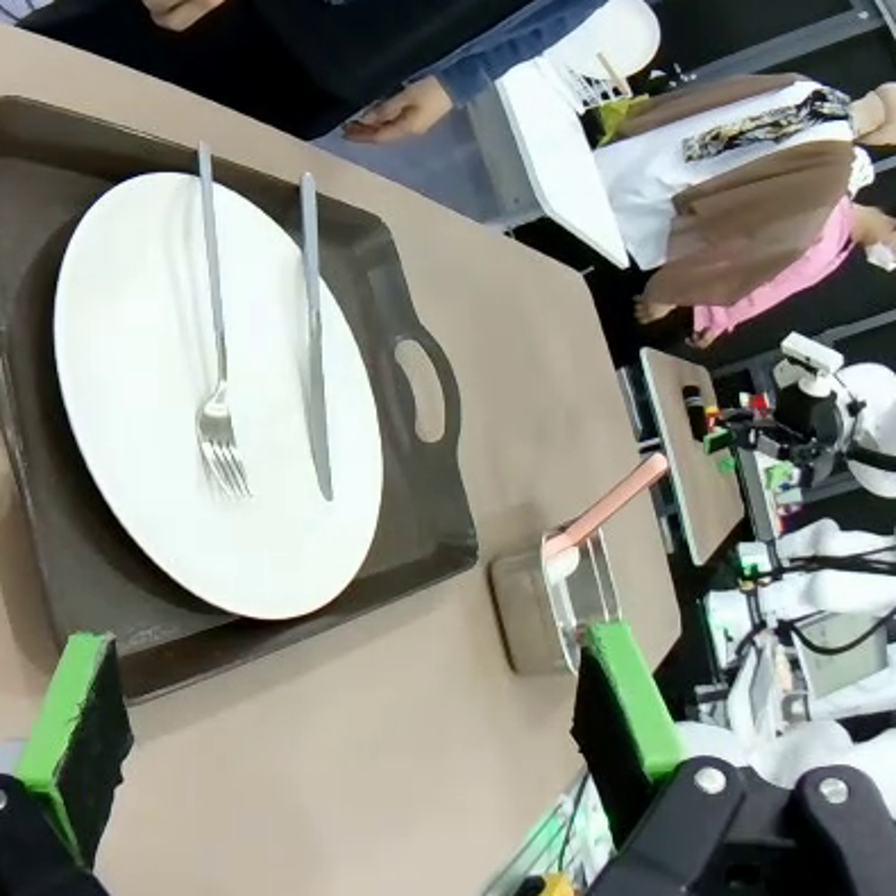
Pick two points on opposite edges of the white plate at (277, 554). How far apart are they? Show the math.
Real span ≈ 25.0 cm
Edge pixels: (114, 188), (322, 604)
Apparent span = √((322 − 114)² + (604 − 188)²) = 465 px
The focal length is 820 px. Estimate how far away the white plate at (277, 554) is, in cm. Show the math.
Depth = focal length × real span ÷ apparent span = 820 × 25.0 ÷ 465 = 44.1 cm
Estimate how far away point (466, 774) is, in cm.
56.8
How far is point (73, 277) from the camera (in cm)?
36.9
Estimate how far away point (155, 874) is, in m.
0.330
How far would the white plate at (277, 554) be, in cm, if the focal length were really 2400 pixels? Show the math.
Depth = focal length × real span ÷ apparent span = 2400 × 25.0 ÷ 465 = 129.0 cm
